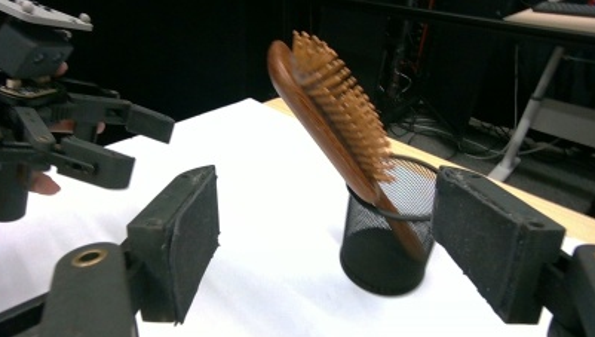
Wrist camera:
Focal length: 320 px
**Question:** So how far is the wooden hairbrush at <333, 113> from the spot at pixel <592, 24>, in inches?
**Answer:** About 48.7 in.

**Question:** State how much farther from the camera the spot at pixel <260, 132> is than the wooden hairbrush at <333, 113>. (in inches)
**Answer:** About 13.6 in.

**Question:** What's the distance to the spot at pixel <263, 70> from the camera position, in inches?
**Answer:** About 63.8 in.

**Question:** What depth would a depth sensor at the camera report for the spot at pixel <137, 201>, in inches?
**Answer:** About 15.5 in.

**Question:** Tell me: the spot at pixel <285, 202> or the spot at pixel <193, 141>, which is nearer the camera?
**Answer:** The spot at pixel <285, 202>.

**Question:** Which is closer to where the photo was taken from, the spot at pixel <15, 123> or the spot at pixel <592, 24>?
**Answer:** The spot at pixel <15, 123>.

**Question:** Straight-line distance, the spot at pixel <193, 141> to the spot at pixel <263, 70>, in inches?
**Answer:** About 47.1 in.

